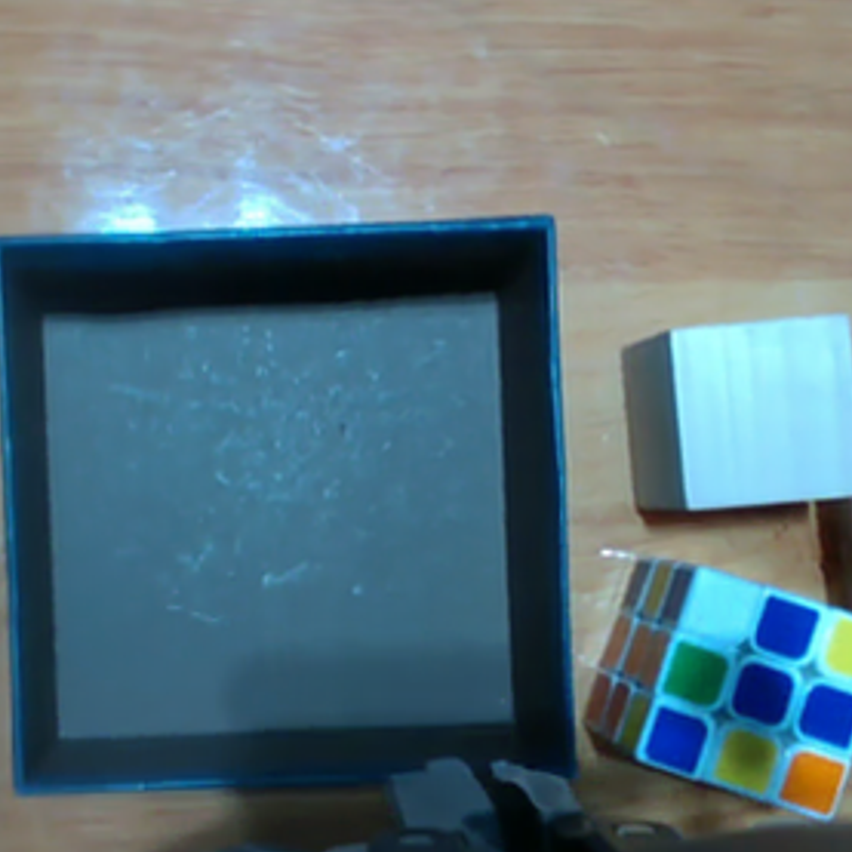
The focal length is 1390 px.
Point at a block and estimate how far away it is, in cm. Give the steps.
Pixel: (739, 389)
Endpoints: (735, 323), (751, 507)
Span in the image = √((751 - 735)² + (507 - 323)²) = 185 px
True span ≈ 5.0 cm
Distance from the camera = focal length · true span / span in the image = 1390 · 5.0 / 185 = 37.6 cm
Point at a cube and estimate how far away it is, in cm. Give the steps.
Pixel: (730, 696)
Endpoints: (704, 780), (765, 590)
Span in the image = √((765 - 704)² + (780 - 590)²) = 200 px
True span ≈ 5.4 cm
Distance from the camera = focal length · true span / span in the image = 1390 · 5.4 / 200 = 37.5 cm
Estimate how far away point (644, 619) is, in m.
0.402
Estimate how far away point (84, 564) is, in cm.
42.9
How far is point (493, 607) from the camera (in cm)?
42.8
